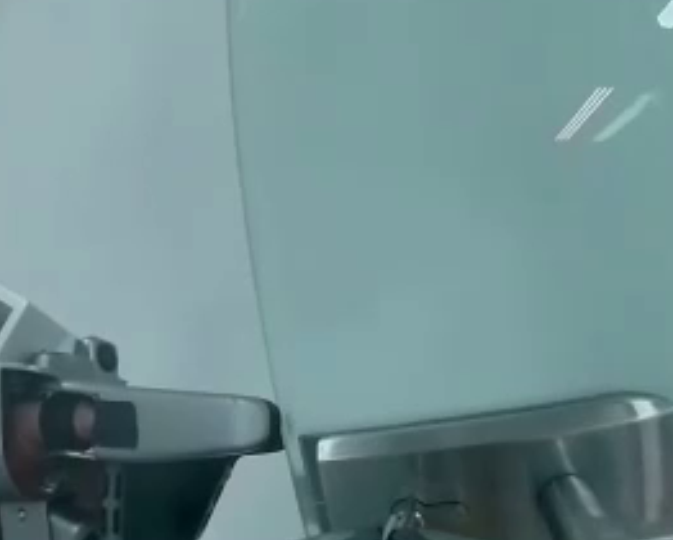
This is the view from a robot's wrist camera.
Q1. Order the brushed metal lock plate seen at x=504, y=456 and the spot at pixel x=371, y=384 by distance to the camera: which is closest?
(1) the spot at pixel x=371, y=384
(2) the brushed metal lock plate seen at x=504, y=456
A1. 2

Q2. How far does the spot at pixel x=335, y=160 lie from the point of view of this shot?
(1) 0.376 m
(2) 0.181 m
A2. 2

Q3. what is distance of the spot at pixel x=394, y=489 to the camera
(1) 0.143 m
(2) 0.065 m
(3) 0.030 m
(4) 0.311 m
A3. 1

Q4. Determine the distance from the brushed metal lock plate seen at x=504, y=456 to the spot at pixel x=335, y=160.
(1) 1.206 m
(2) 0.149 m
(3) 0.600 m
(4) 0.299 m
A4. 2

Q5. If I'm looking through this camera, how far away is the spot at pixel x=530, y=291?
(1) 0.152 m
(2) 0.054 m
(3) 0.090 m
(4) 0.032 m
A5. 1

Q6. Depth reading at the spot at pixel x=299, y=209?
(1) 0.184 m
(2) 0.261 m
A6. 1

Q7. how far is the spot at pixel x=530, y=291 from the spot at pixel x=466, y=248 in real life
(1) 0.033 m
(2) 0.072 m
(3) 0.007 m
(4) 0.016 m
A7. 1

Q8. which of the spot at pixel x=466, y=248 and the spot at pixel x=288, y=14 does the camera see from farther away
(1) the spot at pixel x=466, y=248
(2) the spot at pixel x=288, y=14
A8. 2

